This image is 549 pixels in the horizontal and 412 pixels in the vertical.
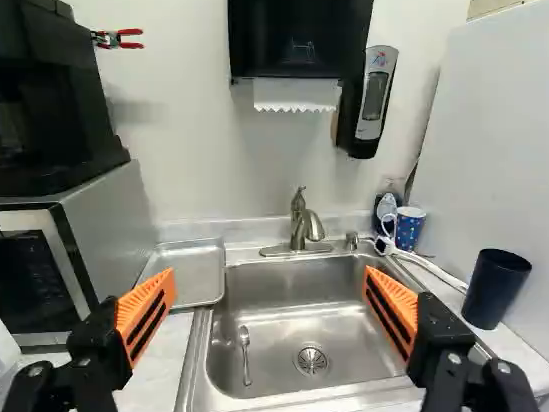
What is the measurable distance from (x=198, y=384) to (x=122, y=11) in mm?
873

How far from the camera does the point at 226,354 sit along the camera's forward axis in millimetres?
657

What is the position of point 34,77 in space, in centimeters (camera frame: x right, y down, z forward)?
(-42.8, -23.0, 41.3)

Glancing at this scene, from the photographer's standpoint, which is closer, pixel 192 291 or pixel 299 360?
pixel 192 291

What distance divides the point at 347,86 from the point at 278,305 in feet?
2.387

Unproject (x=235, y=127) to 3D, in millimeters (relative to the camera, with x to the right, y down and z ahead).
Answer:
(-122, -243, 755)

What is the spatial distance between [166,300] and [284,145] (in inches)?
27.48

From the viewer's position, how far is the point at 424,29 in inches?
28.60

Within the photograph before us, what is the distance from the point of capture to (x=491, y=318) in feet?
1.698

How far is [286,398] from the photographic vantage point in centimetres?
39.4

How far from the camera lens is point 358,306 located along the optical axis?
32.68 inches

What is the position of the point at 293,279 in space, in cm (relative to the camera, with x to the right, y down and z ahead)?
(6.4, 25.1, 80.1)

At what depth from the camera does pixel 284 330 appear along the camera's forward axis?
762 millimetres

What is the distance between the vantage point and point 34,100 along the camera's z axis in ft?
1.408

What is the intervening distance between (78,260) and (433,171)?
3.072ft

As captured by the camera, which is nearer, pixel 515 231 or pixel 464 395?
pixel 464 395

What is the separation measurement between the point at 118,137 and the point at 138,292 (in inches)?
25.53

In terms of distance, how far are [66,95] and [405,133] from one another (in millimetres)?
933

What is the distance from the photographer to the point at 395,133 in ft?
2.756

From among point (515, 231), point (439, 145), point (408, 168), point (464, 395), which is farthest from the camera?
point (408, 168)

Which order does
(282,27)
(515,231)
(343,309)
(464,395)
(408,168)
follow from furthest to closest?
(408,168), (343,309), (515,231), (282,27), (464,395)

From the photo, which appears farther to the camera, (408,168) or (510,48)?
(408,168)

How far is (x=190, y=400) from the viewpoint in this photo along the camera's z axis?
386mm
